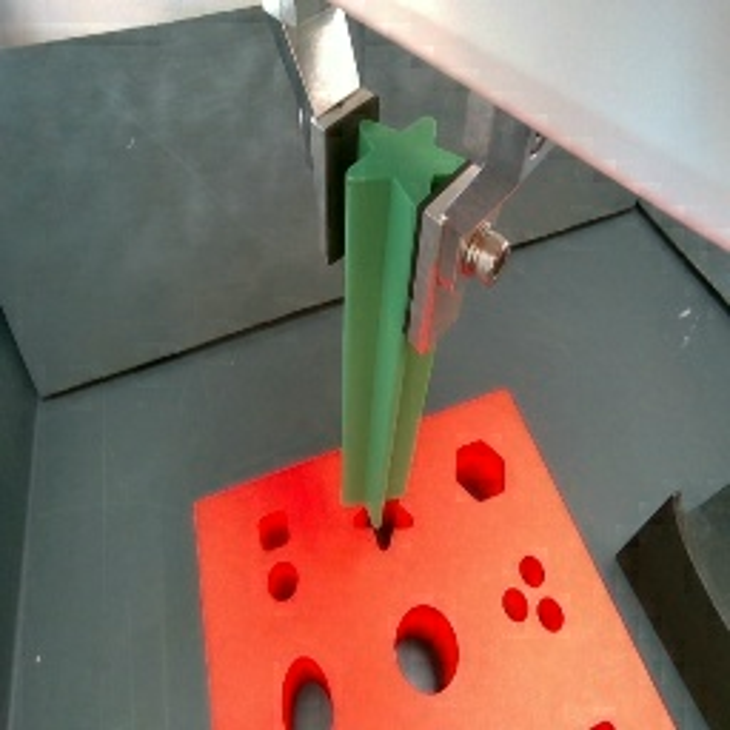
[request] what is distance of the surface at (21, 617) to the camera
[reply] 300 millimeters
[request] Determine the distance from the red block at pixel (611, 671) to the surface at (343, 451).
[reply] 184 millimeters
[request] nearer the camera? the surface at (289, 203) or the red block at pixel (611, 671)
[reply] The red block at pixel (611, 671)
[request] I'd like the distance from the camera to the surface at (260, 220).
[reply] 407 millimeters
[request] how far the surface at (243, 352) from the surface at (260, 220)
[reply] 91 millimeters
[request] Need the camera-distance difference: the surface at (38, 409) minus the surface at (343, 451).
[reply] 189 millimeters
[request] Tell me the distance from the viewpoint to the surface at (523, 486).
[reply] 296 millimeters
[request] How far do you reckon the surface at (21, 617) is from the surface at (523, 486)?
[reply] 345 millimeters
